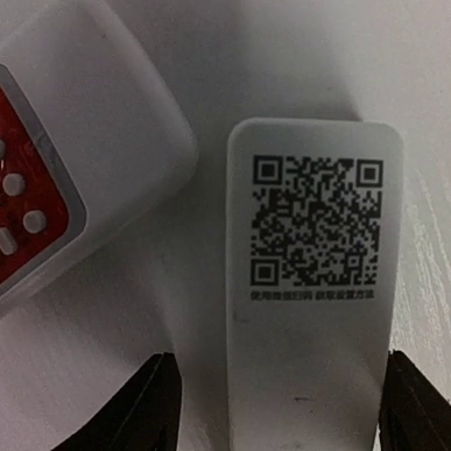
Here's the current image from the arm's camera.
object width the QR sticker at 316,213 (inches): 1.0
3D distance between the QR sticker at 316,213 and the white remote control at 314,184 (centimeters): 0.6
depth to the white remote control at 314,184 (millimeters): 74
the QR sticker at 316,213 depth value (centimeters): 7.4
